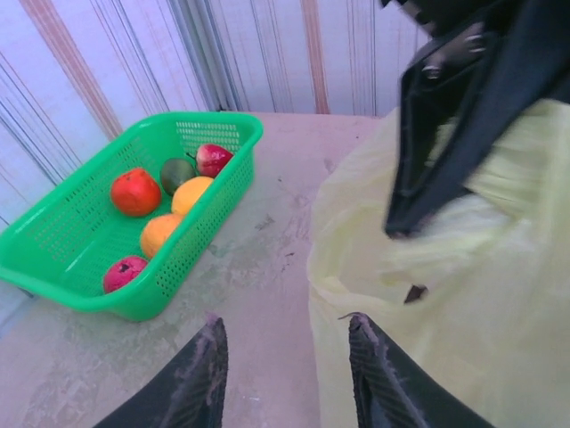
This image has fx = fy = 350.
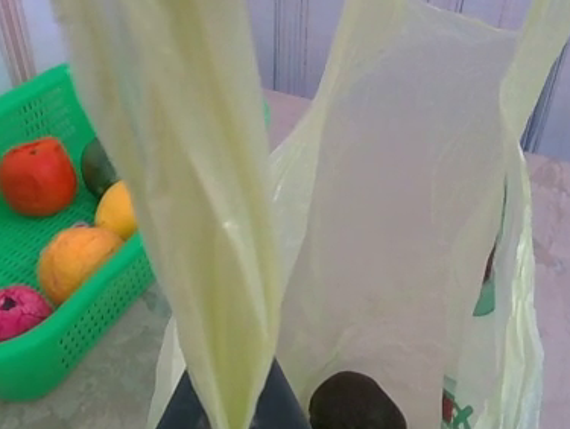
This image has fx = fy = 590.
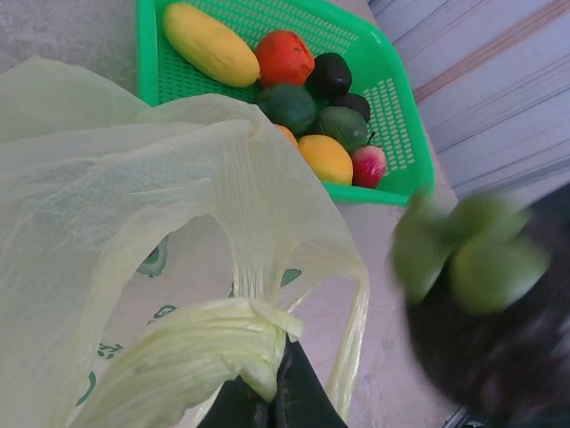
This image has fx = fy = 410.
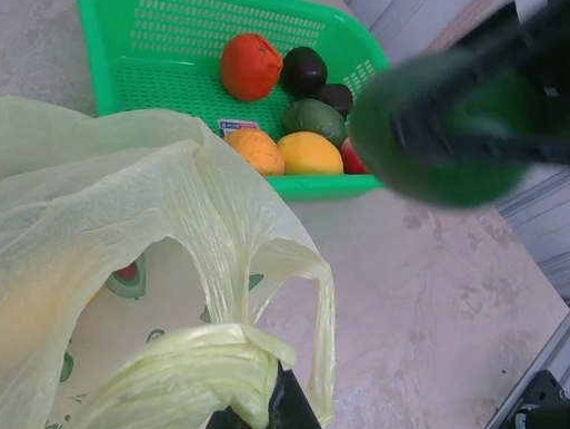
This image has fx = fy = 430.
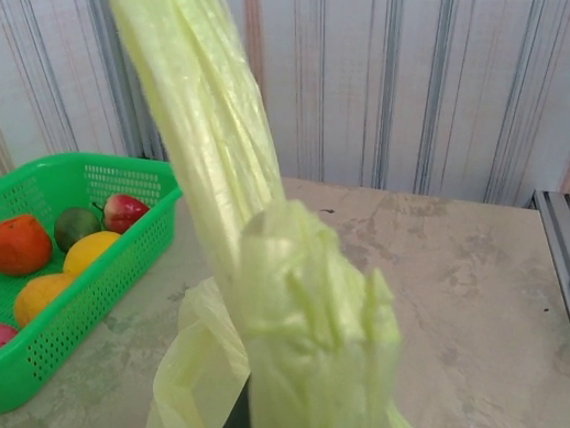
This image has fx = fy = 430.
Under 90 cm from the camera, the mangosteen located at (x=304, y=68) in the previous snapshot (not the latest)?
yes
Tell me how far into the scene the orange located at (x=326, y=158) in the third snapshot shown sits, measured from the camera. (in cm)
46.8 cm
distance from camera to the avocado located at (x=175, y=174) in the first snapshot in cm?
55.7 cm
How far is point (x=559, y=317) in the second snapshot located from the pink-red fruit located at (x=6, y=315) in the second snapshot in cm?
42.5 cm
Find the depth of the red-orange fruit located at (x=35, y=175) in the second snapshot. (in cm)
53.4 cm
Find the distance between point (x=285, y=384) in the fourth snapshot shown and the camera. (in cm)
8.0 cm
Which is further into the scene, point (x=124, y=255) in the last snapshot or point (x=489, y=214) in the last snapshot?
point (x=489, y=214) in the last snapshot
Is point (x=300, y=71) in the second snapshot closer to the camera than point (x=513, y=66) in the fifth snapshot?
no
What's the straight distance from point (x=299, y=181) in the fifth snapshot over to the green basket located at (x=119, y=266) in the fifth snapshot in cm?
36.2 cm
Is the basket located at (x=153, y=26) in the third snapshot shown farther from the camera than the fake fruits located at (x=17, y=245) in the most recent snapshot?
no
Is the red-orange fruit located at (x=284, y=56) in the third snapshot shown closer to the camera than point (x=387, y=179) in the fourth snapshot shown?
no
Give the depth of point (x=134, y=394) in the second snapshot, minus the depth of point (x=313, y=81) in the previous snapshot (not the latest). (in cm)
-12.9 cm
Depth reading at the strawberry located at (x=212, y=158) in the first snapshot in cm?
58.0 cm
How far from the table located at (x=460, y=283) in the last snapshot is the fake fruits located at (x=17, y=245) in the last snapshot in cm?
54.4 cm
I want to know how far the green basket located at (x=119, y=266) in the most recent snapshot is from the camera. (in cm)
47.8 cm
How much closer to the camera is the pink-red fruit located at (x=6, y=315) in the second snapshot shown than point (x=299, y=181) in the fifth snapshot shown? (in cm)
34.8 cm
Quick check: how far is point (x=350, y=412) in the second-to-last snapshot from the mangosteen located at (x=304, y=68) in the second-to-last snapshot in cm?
40.4 cm
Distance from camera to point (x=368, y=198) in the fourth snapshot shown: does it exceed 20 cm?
yes
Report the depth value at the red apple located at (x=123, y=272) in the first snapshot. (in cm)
40.9 cm
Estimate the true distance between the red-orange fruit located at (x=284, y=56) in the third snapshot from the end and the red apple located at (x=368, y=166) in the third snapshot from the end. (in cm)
17.0 cm
